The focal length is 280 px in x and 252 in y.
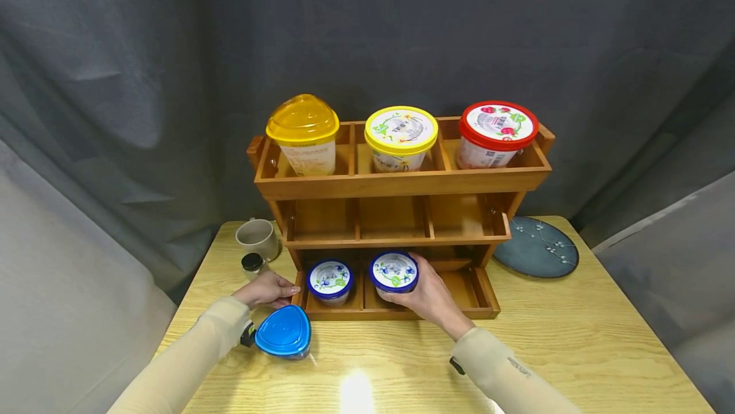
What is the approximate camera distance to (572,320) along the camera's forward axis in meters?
0.576

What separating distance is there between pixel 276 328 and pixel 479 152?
1.494 ft

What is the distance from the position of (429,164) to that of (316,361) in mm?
466

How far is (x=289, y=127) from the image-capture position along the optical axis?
0.352 m

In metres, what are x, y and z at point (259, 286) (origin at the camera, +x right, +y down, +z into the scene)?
(-0.186, 0.169, 0.531)

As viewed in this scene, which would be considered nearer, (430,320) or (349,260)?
(430,320)

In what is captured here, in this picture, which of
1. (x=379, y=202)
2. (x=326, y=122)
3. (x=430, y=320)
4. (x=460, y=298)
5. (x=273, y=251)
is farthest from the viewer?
(x=273, y=251)

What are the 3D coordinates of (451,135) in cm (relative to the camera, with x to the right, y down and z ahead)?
(14.8, -12.4, 44.1)

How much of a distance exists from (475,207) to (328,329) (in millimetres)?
407

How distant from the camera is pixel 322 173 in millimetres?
420

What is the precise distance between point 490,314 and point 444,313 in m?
0.184

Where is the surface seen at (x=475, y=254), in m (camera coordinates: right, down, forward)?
(0.266, 0.121, 0.632)

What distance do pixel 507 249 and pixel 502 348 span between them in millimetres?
381

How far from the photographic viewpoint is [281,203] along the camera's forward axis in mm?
499

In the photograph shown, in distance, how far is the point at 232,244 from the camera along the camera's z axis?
778 mm

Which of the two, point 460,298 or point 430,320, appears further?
point 460,298

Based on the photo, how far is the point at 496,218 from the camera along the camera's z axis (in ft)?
1.683

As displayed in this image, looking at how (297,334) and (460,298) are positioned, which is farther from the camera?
(460,298)

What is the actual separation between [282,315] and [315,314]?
0.331 feet

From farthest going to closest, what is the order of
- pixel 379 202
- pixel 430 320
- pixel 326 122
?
pixel 379 202 > pixel 430 320 > pixel 326 122

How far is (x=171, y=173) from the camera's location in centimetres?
51.8

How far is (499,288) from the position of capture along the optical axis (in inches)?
24.87

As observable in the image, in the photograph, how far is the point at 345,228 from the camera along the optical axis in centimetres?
54.4
